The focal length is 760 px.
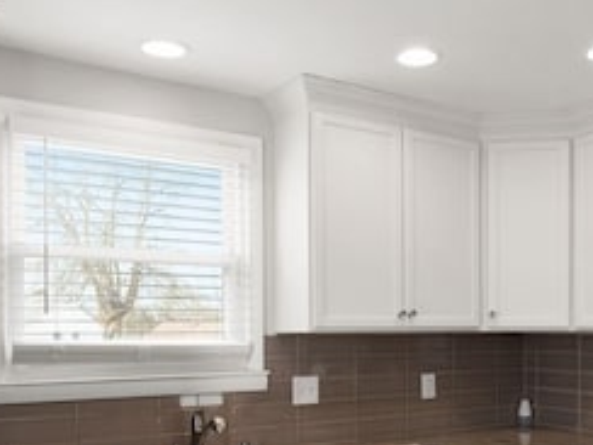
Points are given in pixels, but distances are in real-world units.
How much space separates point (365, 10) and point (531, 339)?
224cm

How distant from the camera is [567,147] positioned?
344cm

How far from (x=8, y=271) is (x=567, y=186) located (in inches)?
92.7

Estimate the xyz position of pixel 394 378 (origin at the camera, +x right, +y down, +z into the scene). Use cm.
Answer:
(48, 75, 357)

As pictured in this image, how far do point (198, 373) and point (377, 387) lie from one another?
89cm

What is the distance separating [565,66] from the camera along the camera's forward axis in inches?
115

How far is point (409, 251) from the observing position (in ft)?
10.8

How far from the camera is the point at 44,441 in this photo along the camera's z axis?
9.25 ft

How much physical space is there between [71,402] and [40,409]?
11 cm

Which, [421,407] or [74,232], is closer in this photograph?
[74,232]

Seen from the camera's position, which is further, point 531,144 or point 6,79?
point 531,144

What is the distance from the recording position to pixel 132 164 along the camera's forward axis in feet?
10.4

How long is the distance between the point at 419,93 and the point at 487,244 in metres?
0.78

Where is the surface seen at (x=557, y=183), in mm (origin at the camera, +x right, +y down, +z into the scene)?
(1209, -179, 3430)

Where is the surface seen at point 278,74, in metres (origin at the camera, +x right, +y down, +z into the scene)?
(-0.06, -0.56, 3.11)

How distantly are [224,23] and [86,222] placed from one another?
0.95 meters

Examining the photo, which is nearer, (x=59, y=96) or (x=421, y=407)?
(x=59, y=96)

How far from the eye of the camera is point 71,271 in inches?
118

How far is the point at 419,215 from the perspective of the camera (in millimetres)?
3361

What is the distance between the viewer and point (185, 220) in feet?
10.6

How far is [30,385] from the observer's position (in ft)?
9.25
